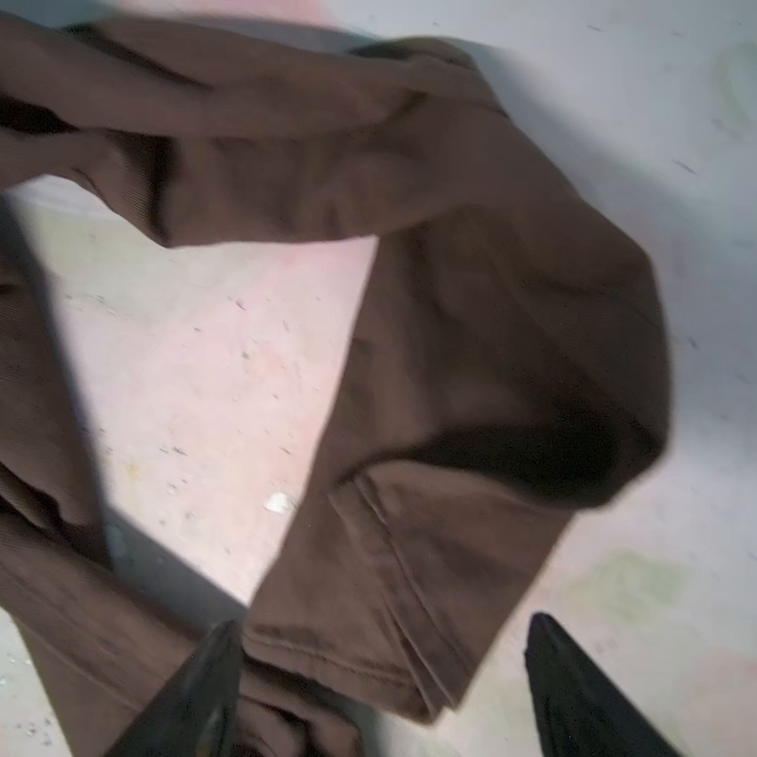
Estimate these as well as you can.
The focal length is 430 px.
Along the viewing direction, how far away is the fabric at pixel <500, 414>? Tell me briefly.
Roughly 0.197 meters.
From the jaws, how far left or right is the fabric at pixel <500, 414>? Tell me briefly.
Just about 0.061 meters right.
